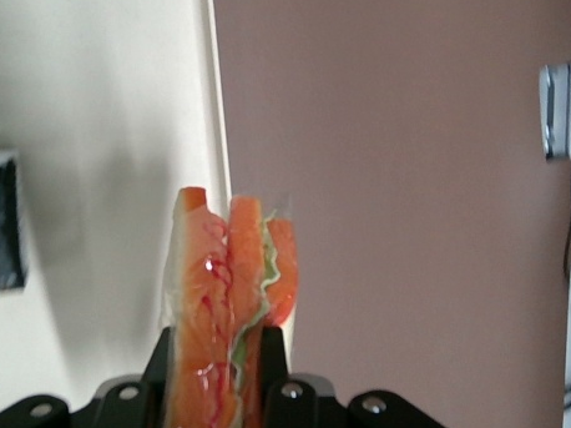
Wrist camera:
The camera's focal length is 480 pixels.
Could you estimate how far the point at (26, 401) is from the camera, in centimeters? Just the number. 10.4
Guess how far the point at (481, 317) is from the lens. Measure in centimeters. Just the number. 44.4
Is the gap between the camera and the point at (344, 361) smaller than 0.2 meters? nope
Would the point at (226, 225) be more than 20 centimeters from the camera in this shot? nope
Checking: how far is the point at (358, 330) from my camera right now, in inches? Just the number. 15.2
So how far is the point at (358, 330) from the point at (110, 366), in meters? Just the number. 0.188
